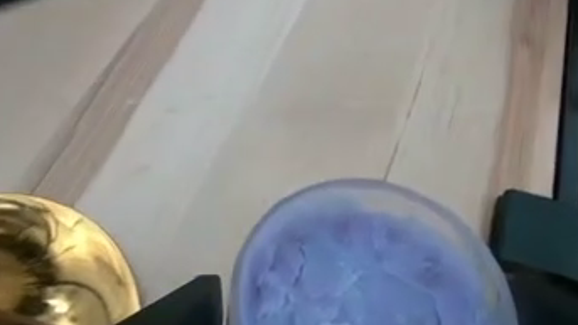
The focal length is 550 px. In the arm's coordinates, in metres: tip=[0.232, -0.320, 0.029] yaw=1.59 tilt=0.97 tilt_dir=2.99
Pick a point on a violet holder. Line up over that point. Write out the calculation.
Violet holder: pixel (374, 320)
Spot straight below the gripper: (367, 304)
Error right in the image ~ -0.001 m
Error up in the image ~ -0.008 m
Image right, in the arm's axes = (cos(yaw), sin(yaw)) = (cos(1.59), sin(1.59)) = (-0.019, 1.000)
Image up, in the arm's axes = (-sin(yaw), cos(yaw)) = (-1.000, -0.019)
Move = error right * image right + error up * image up = -0.001 * (-0.019, 1.000) + (-0.008) * (-1.000, -0.019) = (0.008, -0.001) m
Target = tip + move = (0.232, -0.320) + (0.008, -0.001) = (0.240, -0.321) m
Distance to move = sqrt(0.008**2 + (-0.001)**2) = 0.008 m
Lined up to begin with (within 0.02 m)? 0.008 < 0.02, so yes
